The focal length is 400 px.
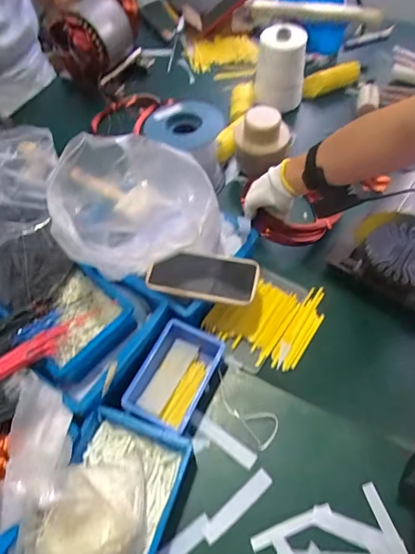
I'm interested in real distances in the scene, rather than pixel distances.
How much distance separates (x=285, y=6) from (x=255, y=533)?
4.241 feet

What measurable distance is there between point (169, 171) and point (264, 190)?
0.519ft

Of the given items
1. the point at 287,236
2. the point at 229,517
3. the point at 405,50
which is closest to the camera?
the point at 229,517

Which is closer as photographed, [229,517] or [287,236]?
[229,517]

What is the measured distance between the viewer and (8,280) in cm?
60.4

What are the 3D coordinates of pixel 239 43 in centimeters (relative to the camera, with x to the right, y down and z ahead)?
(9.9, -72.8, 125.6)

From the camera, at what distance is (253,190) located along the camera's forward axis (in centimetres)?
67.0

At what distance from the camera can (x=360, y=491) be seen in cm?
53.5

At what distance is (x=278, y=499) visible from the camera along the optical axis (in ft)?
1.739

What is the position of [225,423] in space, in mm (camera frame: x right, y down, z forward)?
(27, 213, 584)

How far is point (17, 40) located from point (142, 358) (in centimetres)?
119.6

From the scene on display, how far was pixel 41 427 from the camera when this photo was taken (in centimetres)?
46.3

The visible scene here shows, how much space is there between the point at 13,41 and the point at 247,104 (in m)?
0.792

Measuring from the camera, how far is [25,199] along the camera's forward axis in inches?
24.18

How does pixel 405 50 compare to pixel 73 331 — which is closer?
pixel 73 331

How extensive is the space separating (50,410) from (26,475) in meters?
0.090

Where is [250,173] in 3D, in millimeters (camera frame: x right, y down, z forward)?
(96, -230, 895)

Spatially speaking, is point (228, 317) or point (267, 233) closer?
point (228, 317)

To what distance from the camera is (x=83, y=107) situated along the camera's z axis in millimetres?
1171

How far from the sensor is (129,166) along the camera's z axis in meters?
0.600

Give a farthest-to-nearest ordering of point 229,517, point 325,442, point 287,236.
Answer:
point 287,236 > point 325,442 > point 229,517

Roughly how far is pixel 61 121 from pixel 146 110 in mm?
301

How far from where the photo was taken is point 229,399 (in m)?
0.597
